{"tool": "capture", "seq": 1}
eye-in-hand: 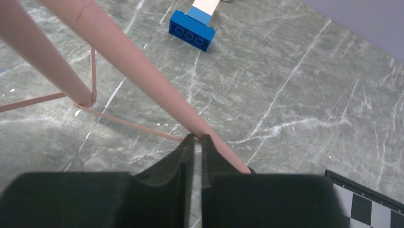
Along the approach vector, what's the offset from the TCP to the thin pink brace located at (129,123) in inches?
3.1 inches

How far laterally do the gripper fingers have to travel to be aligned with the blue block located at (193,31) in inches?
Left: 0.5 inches

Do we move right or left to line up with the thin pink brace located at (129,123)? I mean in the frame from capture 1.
Left

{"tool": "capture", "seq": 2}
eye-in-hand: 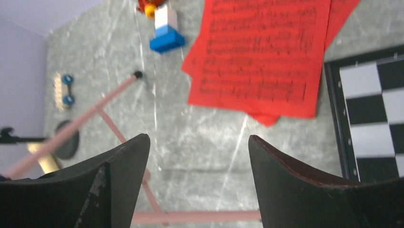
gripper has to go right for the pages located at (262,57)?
Yep

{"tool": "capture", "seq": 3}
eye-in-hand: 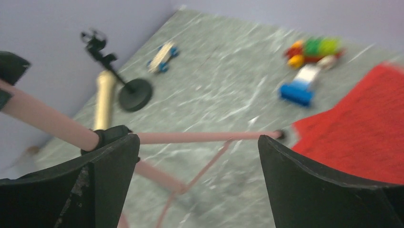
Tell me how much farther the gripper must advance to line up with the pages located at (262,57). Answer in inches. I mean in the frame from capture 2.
7.7 inches

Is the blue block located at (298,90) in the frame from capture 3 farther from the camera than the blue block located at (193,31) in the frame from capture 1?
Yep

